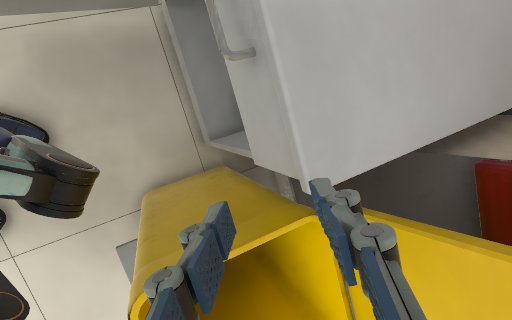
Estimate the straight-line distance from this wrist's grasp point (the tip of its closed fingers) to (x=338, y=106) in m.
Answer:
0.176

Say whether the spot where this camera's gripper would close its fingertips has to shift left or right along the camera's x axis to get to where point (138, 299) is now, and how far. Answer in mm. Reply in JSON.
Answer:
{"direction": "left", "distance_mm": 161}

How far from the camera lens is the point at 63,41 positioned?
79.4 cm

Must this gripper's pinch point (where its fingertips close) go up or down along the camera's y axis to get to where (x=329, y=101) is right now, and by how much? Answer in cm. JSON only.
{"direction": "up", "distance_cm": 9.7}

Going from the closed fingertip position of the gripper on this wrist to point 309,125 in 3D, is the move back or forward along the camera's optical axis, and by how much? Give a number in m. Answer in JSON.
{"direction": "forward", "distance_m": 0.117}

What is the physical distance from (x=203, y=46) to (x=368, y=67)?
0.648 meters

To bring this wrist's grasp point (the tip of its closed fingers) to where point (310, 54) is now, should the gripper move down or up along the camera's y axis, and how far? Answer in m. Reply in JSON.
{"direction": "up", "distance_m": 0.141}

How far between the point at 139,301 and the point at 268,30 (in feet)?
1.179

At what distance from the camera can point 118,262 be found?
0.910 m

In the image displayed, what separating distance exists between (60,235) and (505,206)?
3.425ft

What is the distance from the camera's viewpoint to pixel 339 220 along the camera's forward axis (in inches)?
4.78

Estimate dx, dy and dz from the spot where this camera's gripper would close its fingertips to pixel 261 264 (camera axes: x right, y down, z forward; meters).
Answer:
(0.008, 0.296, 0.718)

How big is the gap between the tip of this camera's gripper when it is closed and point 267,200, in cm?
38.3

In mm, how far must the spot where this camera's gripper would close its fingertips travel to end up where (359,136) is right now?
187

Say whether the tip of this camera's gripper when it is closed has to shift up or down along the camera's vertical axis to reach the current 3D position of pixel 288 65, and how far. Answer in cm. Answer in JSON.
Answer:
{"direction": "up", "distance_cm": 12.8}

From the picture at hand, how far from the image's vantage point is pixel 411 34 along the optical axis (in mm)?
317

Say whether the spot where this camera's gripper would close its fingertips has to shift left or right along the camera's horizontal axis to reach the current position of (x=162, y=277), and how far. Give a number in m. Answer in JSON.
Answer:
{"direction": "left", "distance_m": 0.047}

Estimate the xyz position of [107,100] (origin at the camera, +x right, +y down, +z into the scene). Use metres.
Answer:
(-0.453, -0.181, 0.848)

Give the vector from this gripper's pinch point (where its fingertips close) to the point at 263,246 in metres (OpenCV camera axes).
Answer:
(0.015, 0.241, 0.727)

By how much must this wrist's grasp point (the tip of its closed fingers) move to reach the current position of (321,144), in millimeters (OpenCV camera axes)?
(59, -53, 125)
